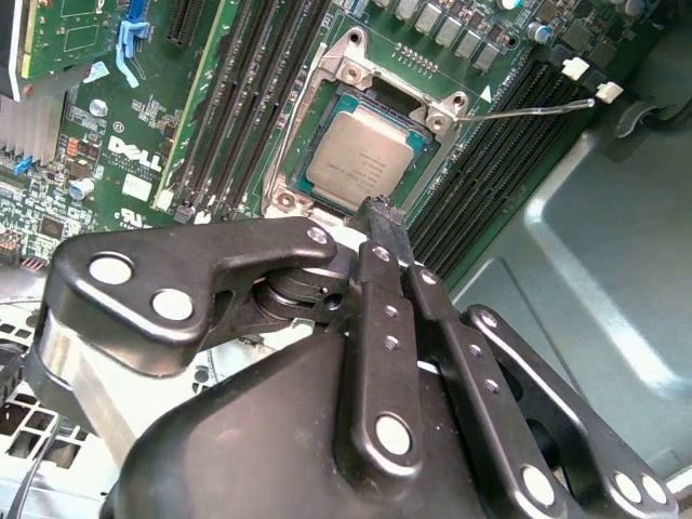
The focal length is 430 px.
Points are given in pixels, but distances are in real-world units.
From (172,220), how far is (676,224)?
0.230m

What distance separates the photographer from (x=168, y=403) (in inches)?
2.57

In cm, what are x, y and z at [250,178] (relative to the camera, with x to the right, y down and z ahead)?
(-4.8, -4.0, 21.8)

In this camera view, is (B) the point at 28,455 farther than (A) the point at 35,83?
Yes

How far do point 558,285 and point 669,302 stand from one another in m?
0.046

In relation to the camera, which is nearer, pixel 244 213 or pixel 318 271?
pixel 318 271

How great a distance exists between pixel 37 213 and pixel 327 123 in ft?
0.543

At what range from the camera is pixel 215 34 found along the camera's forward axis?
0.157 m

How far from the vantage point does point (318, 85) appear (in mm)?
195

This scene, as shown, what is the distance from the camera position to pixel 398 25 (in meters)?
0.183

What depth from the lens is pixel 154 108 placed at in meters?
0.201

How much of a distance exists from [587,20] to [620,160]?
63 millimetres

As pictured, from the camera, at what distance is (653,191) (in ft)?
0.553

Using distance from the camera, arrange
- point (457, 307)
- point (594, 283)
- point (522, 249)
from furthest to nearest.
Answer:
1. point (457, 307)
2. point (522, 249)
3. point (594, 283)

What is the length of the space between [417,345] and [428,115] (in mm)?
129

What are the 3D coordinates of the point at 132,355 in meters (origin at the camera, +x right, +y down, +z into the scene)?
(-0.033, 0.015, 0.066)

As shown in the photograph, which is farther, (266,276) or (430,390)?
(266,276)

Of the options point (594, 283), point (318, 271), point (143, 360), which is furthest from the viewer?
point (594, 283)

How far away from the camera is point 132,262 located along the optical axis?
0.238 ft

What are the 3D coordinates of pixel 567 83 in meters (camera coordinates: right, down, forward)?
(0.102, -0.079, 0.194)

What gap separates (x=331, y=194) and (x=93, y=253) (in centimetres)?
15.6

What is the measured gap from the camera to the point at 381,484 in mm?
58

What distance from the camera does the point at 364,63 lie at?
18.9 centimetres
